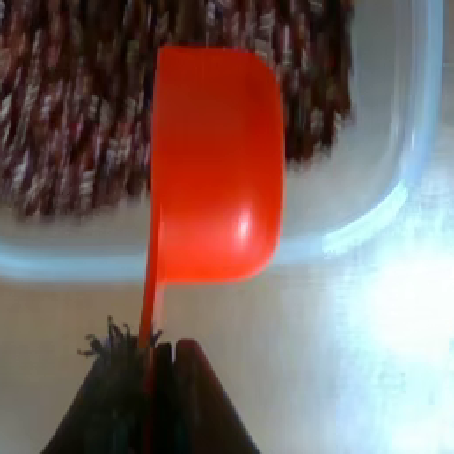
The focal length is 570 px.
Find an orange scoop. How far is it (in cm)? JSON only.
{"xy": [215, 99], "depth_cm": 12.2}
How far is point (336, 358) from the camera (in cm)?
28.9
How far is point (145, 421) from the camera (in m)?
0.072
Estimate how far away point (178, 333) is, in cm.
28.8
